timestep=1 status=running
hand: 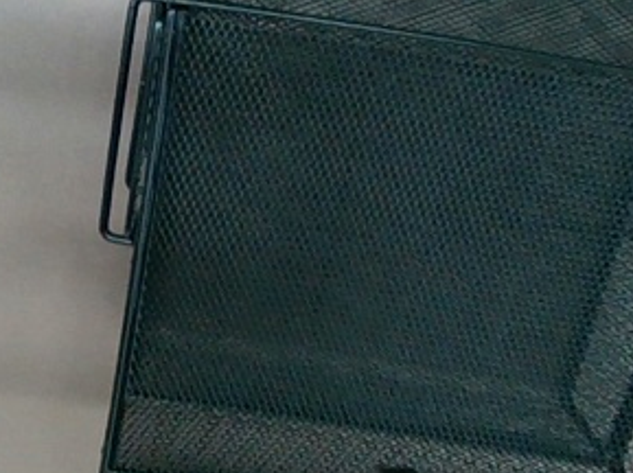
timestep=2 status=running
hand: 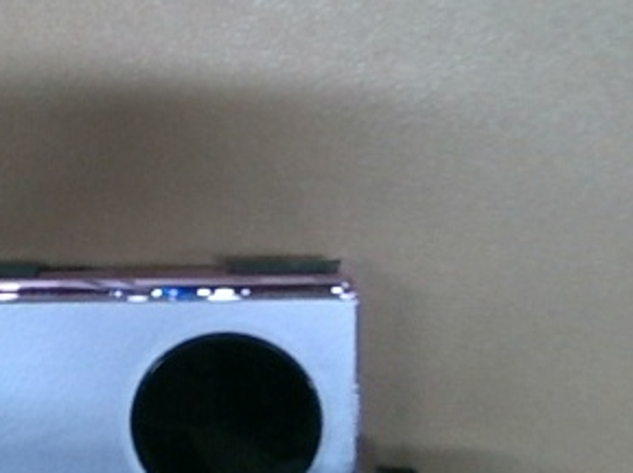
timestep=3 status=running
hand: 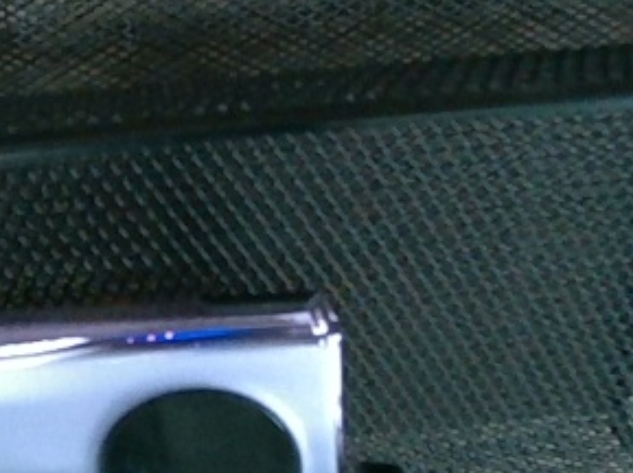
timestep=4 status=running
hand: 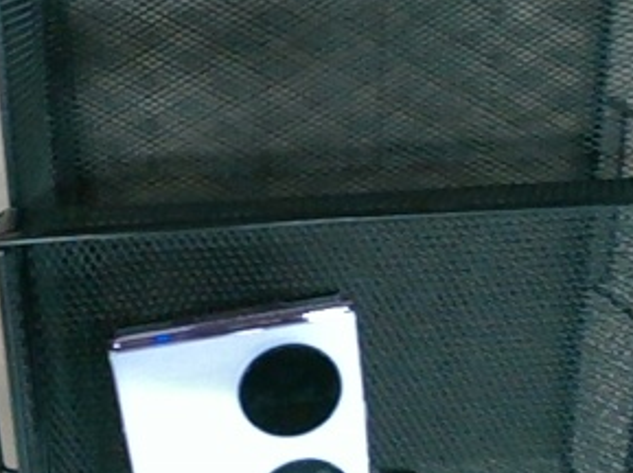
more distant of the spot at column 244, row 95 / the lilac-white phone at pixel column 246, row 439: the spot at column 244, row 95
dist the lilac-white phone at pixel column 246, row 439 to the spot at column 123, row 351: 48 mm
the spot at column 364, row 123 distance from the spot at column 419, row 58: 37 mm
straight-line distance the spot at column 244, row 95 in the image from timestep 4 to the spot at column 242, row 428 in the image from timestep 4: 162 mm
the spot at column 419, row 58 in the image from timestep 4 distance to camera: 380 mm
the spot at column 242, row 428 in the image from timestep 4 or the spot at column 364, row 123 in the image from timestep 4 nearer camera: the spot at column 242, row 428 in the image from timestep 4
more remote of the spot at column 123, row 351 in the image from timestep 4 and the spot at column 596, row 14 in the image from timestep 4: the spot at column 596, row 14 in the image from timestep 4
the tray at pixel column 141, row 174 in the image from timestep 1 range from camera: 297 mm
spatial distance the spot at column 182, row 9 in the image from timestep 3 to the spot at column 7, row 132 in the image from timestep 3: 150 mm
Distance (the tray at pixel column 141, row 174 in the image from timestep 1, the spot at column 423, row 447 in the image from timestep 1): 203 mm
